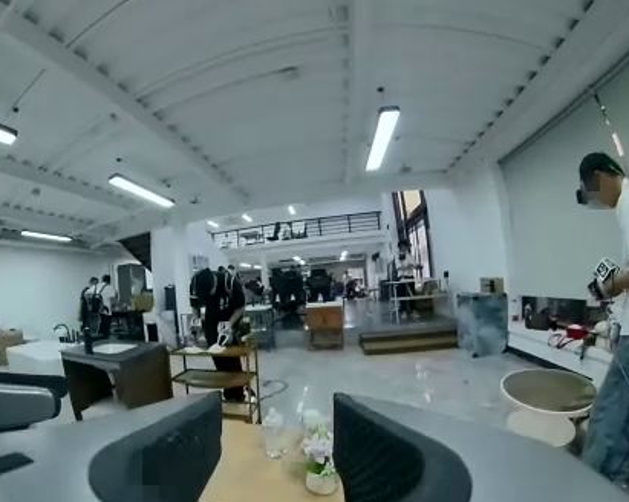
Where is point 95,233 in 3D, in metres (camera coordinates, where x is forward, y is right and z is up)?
(3.629, -4.552, 0.541)

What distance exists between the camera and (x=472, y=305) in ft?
8.80

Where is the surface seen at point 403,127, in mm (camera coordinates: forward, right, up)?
(2617, 1071, 1469)

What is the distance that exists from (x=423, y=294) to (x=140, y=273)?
5753 millimetres

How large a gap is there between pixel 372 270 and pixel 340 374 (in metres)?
3.06

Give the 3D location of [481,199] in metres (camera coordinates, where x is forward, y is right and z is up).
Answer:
(3.066, 2.409, 0.786)

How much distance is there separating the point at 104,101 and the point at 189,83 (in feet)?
2.29

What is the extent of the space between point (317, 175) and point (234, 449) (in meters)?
3.59

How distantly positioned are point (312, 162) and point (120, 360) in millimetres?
3184

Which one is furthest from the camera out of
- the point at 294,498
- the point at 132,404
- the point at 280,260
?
the point at 280,260

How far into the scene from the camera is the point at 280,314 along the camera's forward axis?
4.35m

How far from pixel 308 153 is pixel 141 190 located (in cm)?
220.6

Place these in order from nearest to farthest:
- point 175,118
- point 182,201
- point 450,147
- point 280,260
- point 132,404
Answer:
point 132,404
point 175,118
point 450,147
point 182,201
point 280,260

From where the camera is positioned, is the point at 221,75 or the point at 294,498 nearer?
the point at 294,498

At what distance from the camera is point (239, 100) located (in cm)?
192.2

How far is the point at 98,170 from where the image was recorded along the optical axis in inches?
87.73

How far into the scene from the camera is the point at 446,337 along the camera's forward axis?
316.7cm

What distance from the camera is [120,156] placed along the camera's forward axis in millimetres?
2154

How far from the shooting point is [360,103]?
6.842 ft

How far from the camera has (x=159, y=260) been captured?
157.11 inches

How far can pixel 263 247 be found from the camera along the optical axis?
4.80m

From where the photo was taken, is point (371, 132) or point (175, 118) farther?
point (371, 132)

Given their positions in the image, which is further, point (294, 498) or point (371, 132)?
point (371, 132)
